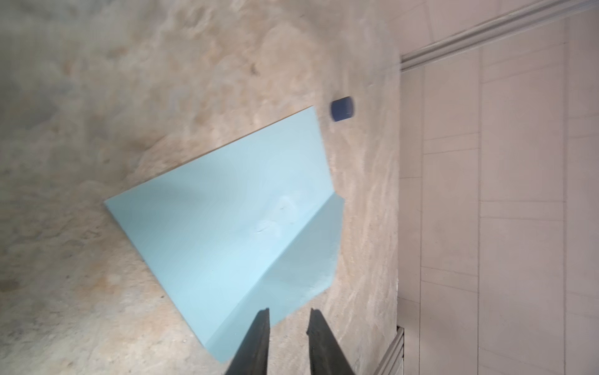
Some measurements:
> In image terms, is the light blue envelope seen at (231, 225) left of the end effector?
yes
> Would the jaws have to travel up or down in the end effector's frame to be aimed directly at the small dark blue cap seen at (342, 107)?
up
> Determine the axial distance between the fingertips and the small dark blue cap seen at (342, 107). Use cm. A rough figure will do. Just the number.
24
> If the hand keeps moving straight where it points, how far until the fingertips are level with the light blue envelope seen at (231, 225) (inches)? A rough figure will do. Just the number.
3
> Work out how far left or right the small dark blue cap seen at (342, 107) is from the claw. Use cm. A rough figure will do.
7 right
